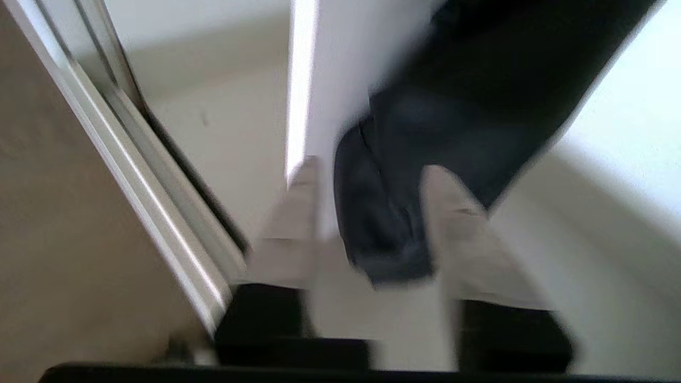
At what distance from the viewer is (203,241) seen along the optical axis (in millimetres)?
431

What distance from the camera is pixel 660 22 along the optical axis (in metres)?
0.370

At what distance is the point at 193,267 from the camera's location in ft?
1.208

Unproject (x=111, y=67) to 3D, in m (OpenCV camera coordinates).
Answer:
(-0.355, -0.193, 0.522)

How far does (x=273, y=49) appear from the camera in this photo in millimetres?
695

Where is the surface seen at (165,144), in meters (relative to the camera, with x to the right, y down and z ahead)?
(-0.306, -0.084, 0.591)

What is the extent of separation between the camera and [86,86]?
0.510 m

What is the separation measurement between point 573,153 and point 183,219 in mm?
567

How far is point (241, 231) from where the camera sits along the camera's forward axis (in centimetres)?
47.6

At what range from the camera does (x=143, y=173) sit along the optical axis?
1.537 ft

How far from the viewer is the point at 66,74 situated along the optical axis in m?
0.489

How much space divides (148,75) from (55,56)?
4.75 inches

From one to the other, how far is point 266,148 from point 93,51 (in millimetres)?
283

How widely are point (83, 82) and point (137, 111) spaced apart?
91 millimetres
